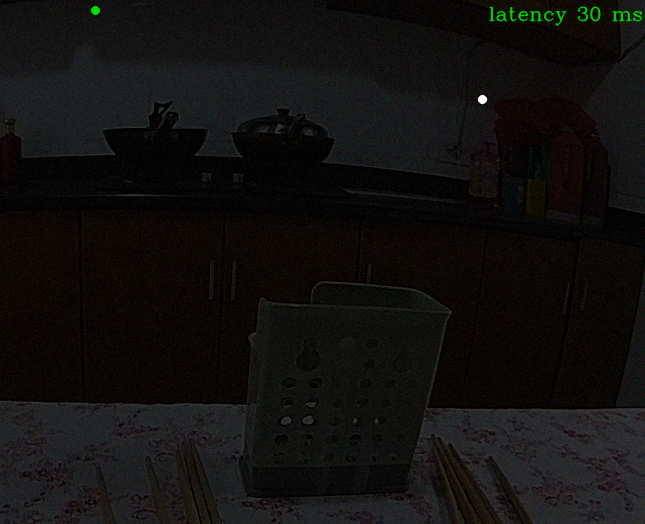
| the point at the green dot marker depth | 6.0 feet |
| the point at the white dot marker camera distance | 7.4 feet |
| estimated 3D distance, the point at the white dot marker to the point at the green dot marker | 4.9 feet |
